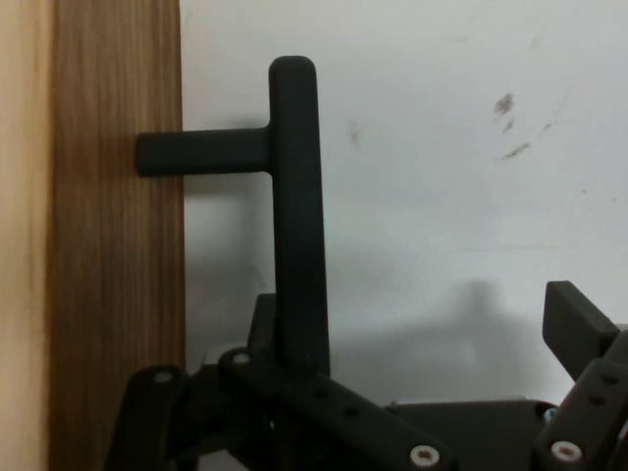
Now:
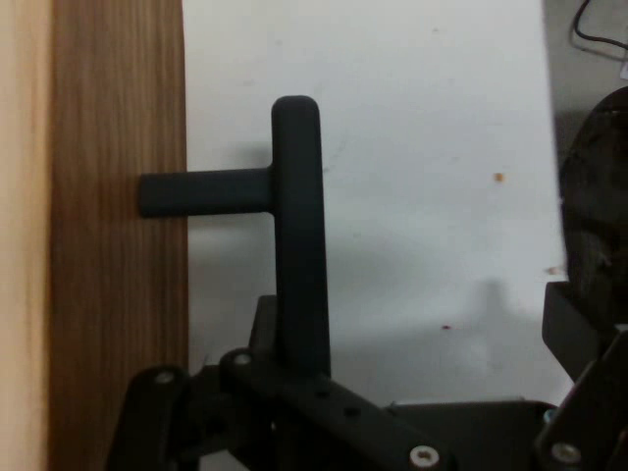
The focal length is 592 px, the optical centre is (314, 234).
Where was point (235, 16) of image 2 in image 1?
out of view
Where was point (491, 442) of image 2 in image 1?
on the gripper
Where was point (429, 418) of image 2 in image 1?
on the gripper
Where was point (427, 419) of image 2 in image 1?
on the gripper
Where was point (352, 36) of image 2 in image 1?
out of view
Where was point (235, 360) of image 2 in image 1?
on the gripper
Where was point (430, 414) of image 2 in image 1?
on the gripper
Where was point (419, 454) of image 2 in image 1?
on the gripper
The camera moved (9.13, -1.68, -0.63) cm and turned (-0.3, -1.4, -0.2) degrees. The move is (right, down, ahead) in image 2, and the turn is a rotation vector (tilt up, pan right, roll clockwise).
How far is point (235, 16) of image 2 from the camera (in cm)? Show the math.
Match in image 1: out of view, so can't triangulate
Depth by eye ~ 24.7 cm
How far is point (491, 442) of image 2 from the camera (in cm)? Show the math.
Match in image 1: it moves with the camera, so can't triangulate
Depth by eye ~ 10.5 cm
